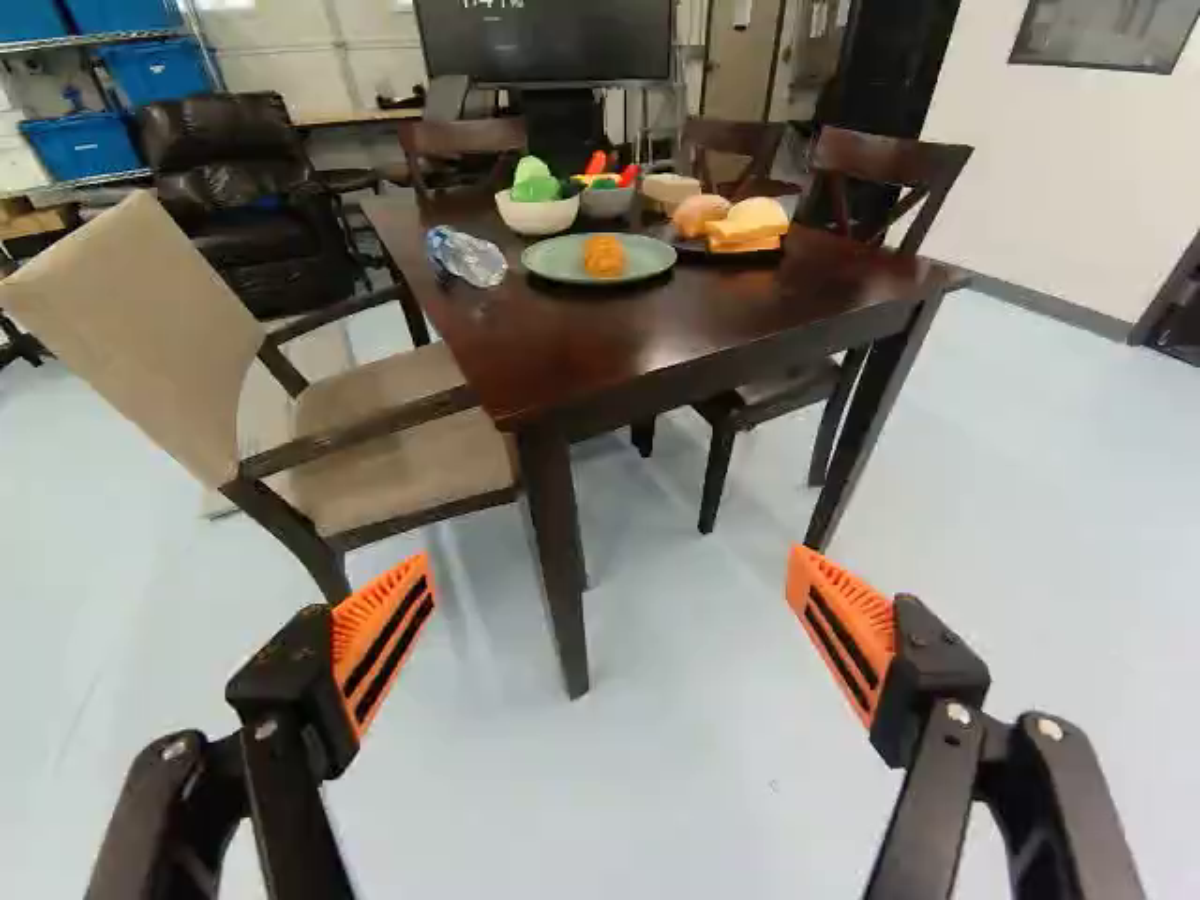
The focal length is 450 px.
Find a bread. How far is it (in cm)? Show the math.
Location: (698, 210)
Edges: (677, 231), (719, 196)
Apparent size = √((719 - 677)² + (231 - 196)²) = 55 px
True size ≈ 10.1 cm
Distance = focal length × true size / apparent size = 450 × 10.1 / 55 = 82.6 cm
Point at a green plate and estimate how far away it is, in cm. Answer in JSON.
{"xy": [555, 257], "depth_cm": 75.0}
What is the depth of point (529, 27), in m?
2.661
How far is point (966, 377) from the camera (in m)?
1.802
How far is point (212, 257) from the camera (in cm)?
212.1
